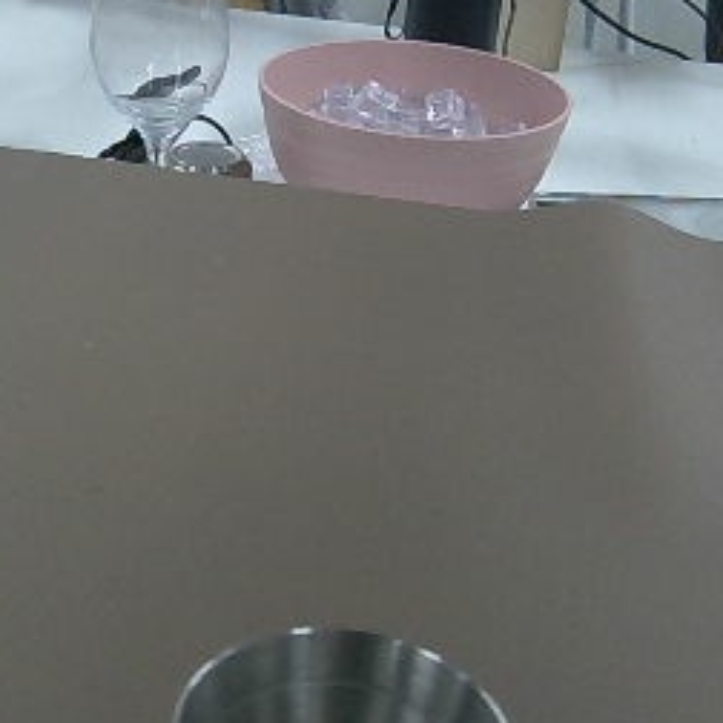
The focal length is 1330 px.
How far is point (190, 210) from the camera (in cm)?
62.3
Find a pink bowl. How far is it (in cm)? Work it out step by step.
Position in the image: (469, 173)
Edge pixels: (266, 102), (557, 138)
Span in the image = sqrt((557 - 266)^2 + (138 - 102)^2) = 293 px
Physical span: about 17.1 cm
Depth = focal length * physical span / span in the image = 1330 * 17.1 / 293 = 77.6 cm
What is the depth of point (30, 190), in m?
0.631
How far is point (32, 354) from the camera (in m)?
0.497
